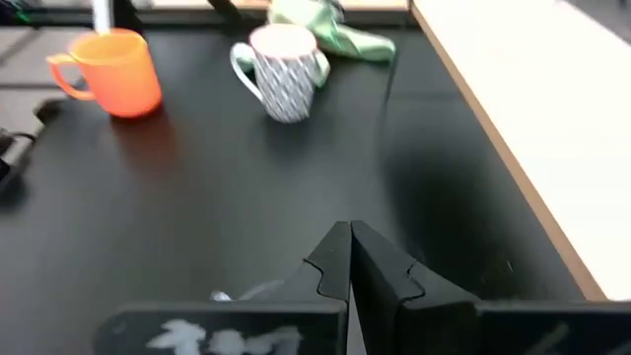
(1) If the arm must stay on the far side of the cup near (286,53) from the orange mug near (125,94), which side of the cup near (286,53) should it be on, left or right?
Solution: right
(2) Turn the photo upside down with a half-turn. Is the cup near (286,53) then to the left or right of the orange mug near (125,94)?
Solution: left
